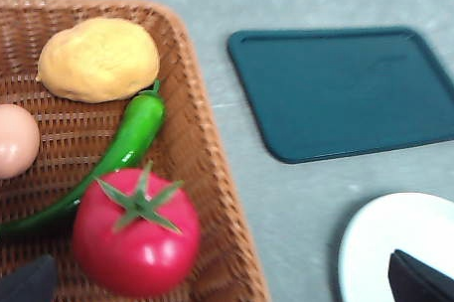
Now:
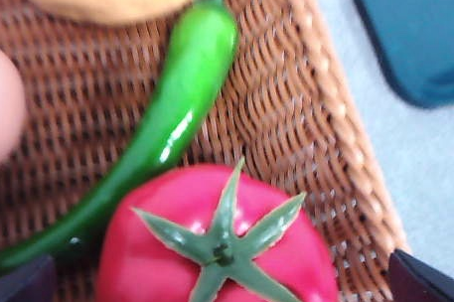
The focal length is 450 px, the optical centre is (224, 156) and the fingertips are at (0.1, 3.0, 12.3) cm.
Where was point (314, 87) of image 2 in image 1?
[202, 138]
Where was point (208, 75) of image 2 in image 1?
[145, 130]
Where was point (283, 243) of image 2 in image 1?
[171, 205]
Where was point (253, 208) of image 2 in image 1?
[157, 187]
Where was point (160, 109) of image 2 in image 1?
[116, 147]
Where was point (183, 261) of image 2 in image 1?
[118, 206]
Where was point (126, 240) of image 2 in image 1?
[91, 199]
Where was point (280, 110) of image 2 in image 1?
[186, 153]
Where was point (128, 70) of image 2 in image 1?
[100, 129]
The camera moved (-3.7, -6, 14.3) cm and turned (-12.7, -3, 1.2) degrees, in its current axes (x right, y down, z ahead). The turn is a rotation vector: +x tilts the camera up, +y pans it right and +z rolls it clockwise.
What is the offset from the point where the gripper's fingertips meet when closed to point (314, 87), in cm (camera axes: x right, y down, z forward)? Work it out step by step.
In image 1: (202, 138)
Lens distortion: small
Without the rotation = (202, 138) rotated by (12.7, 3, -1.2) degrees = (224, 36)
Disparity in x = 224 - 314 = -90 px
Pixels from centre = 224 - 224 = 0 px
Depth = (focal length × move right - pixels from centre × move ahead) / disparity = (450 × (-3.7) - 0 × 14.3) / (-90) = (-1665 - 0) / (-90) = -1665 / (-90) = 18.5 cm
Right of the camera = (x - centre x) × depth / focal length = (314 - 224) × 18.5 / 450 = 3.7 cm
Down from the camera = (y - centre y) × depth / focal length = (87 - 156) × 18.5 / 450 = -2.8 cm
From the fingertips = (right, down, depth) - fingertips = (3.7, -2.8, 18.5) - (0.1, 3.0, 12.3) = (3.6, -5.8, 6.2) cm
Between the fingers? no
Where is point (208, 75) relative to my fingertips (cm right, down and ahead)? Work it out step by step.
In image 1: (145, 130)
Lens distortion: small
Without the rotation = (145, 130) rotated by (12.7, 3, -1.2) degrees = (165, 29)
Disparity in y = 29 - 75 = -46 px
Pixels from centre = 29 - 156 = -127 px
Depth = (focal length × move down - pixels from centre × move ahead) / disparity = (450 × (-6) - (-127) × 14.3) / (-46) = (-2700 - (-1816.1)) / (-46) = -883.9 / (-46) = 19.2 cm
Right of the camera = (x - centre x) × depth / focal length = (208 - 224) × 19.2 / 450 = -0.7 cm
Down from the camera = (y - centre y) × depth / focal length = (75 - 156) × 19.2 / 450 = -3.5 cm
From the fingertips = (right, down, depth) - fingertips = (-0.7, -3.5, 19.2) - (0.1, 3.0, 12.3) = (-0.8, -6.5, 6.9) cm
Between the fingers? no
